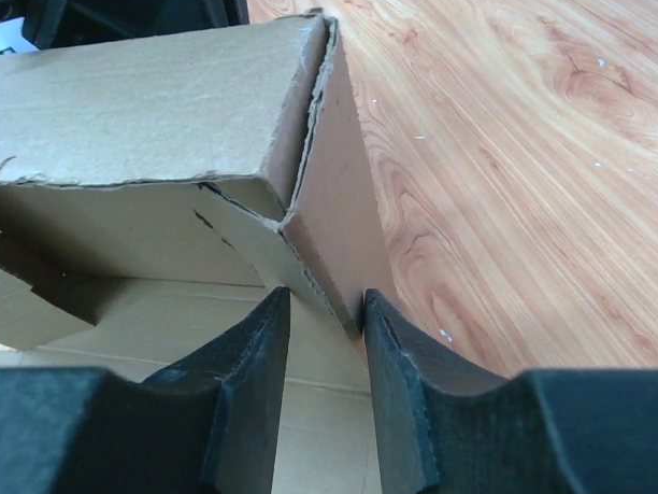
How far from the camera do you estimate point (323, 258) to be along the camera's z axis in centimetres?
10.3

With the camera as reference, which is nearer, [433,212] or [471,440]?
[471,440]

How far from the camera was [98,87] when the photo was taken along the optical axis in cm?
10.7

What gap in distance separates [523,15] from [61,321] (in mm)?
452

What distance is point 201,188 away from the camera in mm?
83

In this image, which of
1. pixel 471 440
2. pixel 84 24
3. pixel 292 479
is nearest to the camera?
pixel 471 440

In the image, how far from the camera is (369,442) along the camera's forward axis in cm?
20.6

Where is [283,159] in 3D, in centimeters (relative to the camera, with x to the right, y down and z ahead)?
(-0.9, -1.7, 8.4)

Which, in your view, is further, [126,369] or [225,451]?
[126,369]

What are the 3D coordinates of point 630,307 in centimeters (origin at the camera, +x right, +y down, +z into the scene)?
(16.5, 3.3, 22.6)

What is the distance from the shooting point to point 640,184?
0.27 m

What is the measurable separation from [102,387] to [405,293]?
0.772 ft

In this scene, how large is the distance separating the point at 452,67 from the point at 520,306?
0.24m

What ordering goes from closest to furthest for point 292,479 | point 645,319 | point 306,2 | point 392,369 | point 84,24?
1. point 392,369
2. point 84,24
3. point 292,479
4. point 645,319
5. point 306,2

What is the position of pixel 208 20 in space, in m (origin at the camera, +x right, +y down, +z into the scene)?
(-0.040, -0.076, 0.138)

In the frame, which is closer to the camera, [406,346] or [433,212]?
[406,346]

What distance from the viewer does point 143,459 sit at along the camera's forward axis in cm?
4.3

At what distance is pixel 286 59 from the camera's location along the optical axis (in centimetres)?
9.6

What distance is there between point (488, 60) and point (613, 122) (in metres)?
0.12

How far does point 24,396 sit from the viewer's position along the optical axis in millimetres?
33

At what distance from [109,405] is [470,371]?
0.201ft

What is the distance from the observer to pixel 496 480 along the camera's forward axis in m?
0.04

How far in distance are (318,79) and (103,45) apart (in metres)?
0.07
